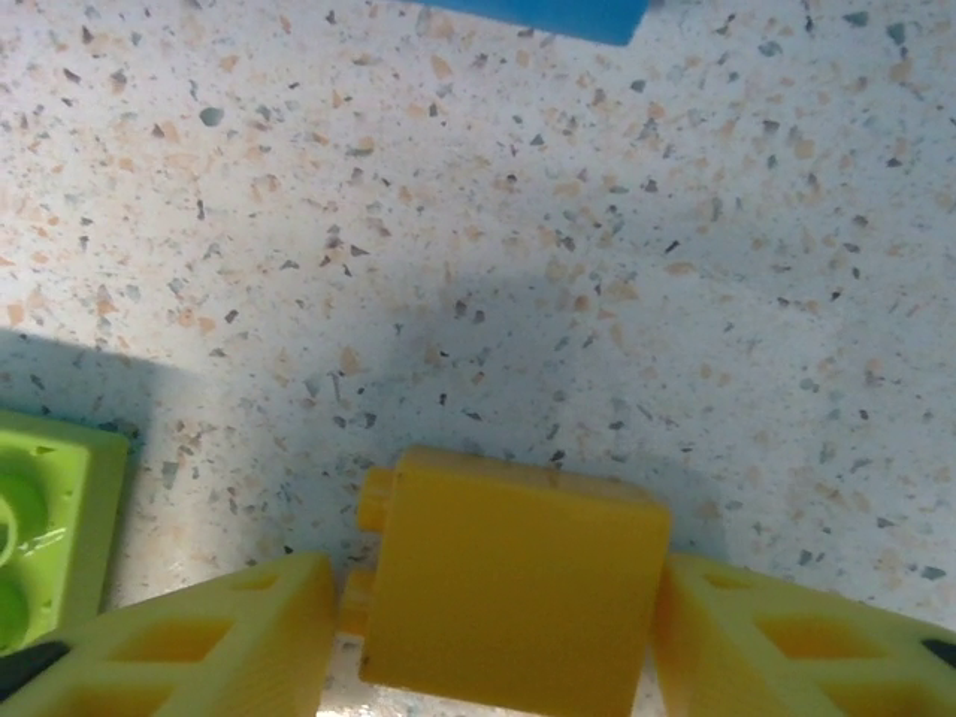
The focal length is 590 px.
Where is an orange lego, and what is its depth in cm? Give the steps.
Pixel: (516, 575)
Endpoints: (376, 561), (653, 611)
Span in the image = √((653 - 376)² + (611 - 561)²) = 281 px
Actual span ≈ 3.8 cm
Depth = focal length × actual span / span in the image = 590 × 3.8 / 281 = 8.0 cm
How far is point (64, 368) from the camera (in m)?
0.09
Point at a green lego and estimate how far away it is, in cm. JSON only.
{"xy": [47, 523], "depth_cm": 8.6}
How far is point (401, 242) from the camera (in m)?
0.09
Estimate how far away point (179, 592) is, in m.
0.08
